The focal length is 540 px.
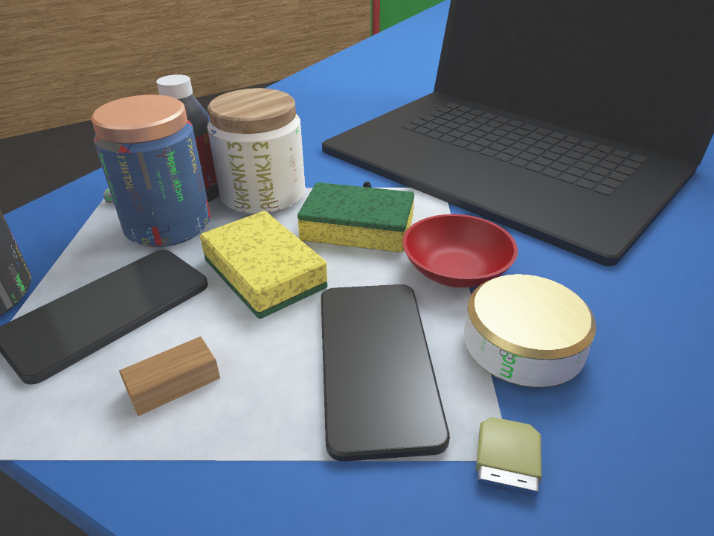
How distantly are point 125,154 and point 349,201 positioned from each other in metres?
0.192

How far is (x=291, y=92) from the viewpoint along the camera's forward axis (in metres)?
0.816

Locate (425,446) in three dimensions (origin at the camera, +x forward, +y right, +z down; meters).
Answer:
(0.314, 0.040, 0.104)

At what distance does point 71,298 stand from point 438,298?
0.950 feet

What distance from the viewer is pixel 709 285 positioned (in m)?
0.443

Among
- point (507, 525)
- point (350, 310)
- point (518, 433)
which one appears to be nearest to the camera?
point (507, 525)

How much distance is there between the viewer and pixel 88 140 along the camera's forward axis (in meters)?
2.795

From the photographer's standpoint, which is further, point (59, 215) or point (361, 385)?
point (59, 215)

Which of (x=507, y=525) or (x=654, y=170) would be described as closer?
(x=507, y=525)

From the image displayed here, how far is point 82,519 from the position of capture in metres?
0.296

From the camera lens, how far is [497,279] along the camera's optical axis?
0.394m

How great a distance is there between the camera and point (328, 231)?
1.585ft

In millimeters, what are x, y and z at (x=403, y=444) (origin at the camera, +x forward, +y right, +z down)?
(315, 27, 103)

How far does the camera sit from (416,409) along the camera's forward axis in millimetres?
335

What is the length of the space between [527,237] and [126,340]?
354 mm

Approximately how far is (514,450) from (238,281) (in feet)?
0.762

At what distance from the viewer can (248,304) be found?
1.377 ft
